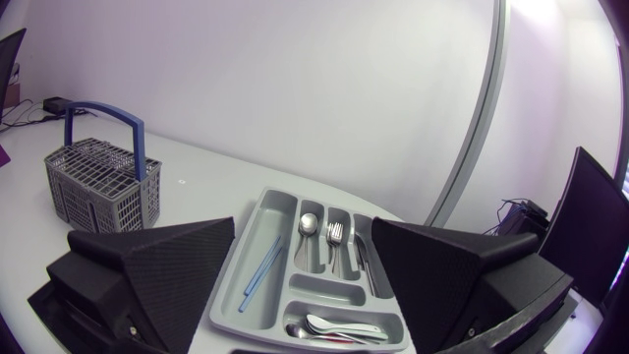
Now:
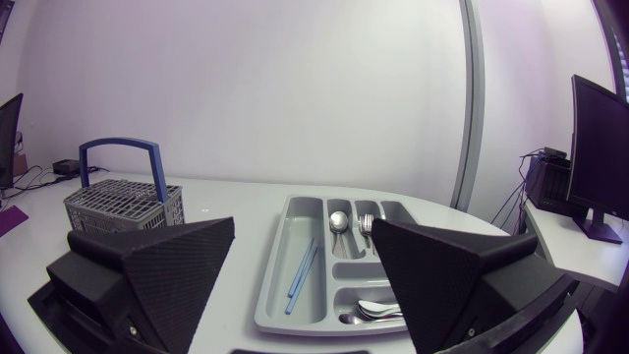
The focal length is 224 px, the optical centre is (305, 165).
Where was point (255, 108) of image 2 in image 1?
[253, 84]
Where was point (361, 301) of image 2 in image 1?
[309, 315]
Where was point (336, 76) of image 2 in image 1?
[344, 72]
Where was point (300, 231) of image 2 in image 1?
[269, 224]
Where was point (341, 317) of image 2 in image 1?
[288, 327]
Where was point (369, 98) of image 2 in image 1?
[370, 103]
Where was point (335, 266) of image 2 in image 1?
[293, 276]
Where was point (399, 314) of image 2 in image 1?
[340, 334]
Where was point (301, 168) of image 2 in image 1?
[285, 155]
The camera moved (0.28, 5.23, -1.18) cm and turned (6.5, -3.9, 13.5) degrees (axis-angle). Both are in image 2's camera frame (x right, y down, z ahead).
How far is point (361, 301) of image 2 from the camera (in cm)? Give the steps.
In image 1: (309, 315)
Lens distortion: too large to triangulate
Depth ≈ 24.8 cm
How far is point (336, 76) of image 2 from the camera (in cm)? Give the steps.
In image 1: (344, 72)
Lens distortion: too large to triangulate
Depth ≈ 74.0 cm
